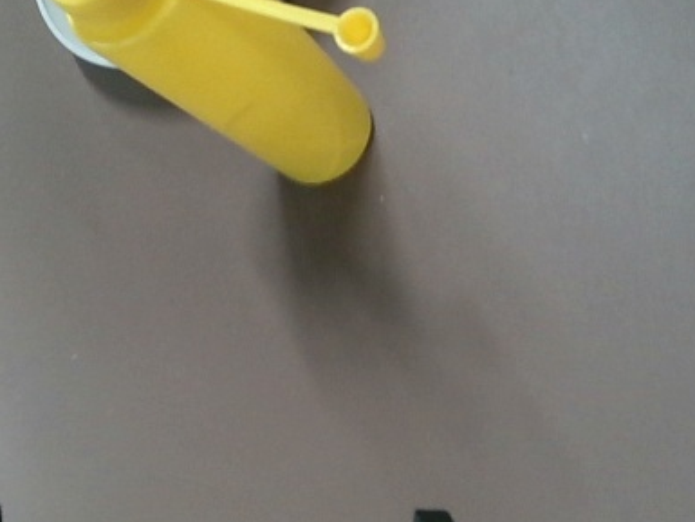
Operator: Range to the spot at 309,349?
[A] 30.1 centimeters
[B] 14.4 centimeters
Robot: A
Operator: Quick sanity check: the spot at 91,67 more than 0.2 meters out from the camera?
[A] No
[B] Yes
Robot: B
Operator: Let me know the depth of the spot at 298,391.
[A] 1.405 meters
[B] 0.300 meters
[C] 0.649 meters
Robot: B
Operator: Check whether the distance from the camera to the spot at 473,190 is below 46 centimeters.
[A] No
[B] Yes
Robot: B
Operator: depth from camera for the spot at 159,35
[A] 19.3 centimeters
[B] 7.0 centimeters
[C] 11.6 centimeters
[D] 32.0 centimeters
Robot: A
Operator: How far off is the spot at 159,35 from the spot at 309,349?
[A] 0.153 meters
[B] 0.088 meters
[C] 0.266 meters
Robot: A
